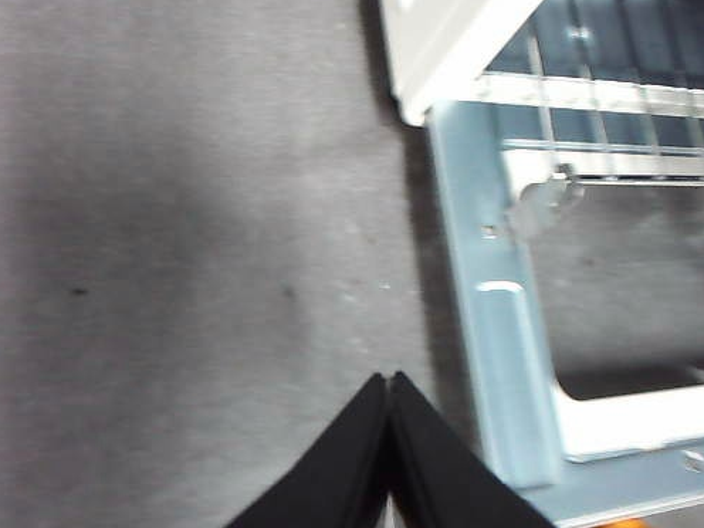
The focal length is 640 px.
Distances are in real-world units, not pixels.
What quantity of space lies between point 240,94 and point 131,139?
0.165ft

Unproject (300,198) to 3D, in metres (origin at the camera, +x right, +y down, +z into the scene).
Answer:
(-0.022, -0.028, 0.272)

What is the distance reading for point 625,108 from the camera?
0.31 meters

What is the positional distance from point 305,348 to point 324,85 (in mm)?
122

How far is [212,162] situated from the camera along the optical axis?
266mm

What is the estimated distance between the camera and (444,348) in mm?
271

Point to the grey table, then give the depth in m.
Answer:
(136, 247), 0.247 m

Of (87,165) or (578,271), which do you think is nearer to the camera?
(87,165)

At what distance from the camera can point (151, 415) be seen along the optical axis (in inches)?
9.07

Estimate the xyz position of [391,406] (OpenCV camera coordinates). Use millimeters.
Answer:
(6, 23, 106)

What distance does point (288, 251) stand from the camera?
263mm

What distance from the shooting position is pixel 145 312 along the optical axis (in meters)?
0.24

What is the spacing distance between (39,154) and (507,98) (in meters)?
0.18

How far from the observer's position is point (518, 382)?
22.7cm

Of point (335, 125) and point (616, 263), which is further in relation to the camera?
point (616, 263)

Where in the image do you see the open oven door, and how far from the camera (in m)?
(493, 362), 0.227 m

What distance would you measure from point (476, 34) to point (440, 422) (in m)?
0.16

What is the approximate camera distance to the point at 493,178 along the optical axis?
9.94 inches

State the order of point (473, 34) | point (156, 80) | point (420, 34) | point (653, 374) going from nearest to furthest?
point (473, 34)
point (420, 34)
point (156, 80)
point (653, 374)
